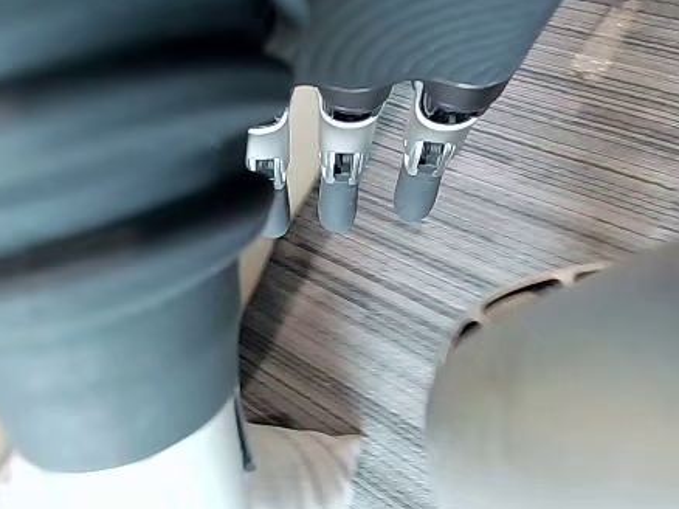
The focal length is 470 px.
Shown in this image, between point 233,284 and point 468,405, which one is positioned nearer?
point 233,284

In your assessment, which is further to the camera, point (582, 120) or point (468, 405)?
point (582, 120)

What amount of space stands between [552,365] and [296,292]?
1.657 feet

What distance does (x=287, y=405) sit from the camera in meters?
0.567

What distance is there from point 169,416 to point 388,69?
2.72 inches

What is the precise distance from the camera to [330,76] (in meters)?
0.084

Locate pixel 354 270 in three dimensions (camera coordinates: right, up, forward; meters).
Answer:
(0.017, -0.020, 0.580)

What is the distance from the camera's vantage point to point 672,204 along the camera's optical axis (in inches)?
20.30

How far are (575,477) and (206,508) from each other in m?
0.066

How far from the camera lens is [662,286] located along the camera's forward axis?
0.091 m

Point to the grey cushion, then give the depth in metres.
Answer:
(303, 492), 0.480 metres

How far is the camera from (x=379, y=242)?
0.580 m

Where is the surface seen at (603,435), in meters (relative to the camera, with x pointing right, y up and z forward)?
(0.047, -0.032, 0.087)

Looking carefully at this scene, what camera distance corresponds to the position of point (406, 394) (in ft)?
1.762

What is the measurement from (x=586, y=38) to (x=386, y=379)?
457 millimetres

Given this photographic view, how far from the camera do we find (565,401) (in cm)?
9.3

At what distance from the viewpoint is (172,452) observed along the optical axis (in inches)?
2.80

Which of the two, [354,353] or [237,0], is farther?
[354,353]
